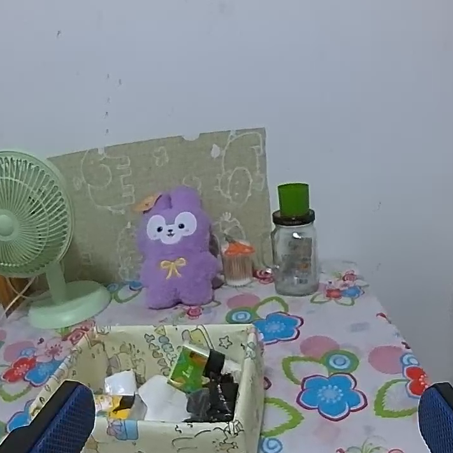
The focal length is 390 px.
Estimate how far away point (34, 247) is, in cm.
53.4
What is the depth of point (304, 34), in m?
0.622
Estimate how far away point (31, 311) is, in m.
0.652
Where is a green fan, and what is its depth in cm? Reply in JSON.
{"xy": [12, 206], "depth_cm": 49.5}
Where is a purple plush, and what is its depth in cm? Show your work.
Location: (179, 264)
Endpoints: (139, 250), (209, 244)
Size in pixels = sqrt((209 - 139)^2 + (250 - 244)^2) = 70 px
Physical size ≈ 12.4 cm
Distance from the camera = focal length * physical size / size in pixels = 390 * 12.4 / 70 = 69.1 cm
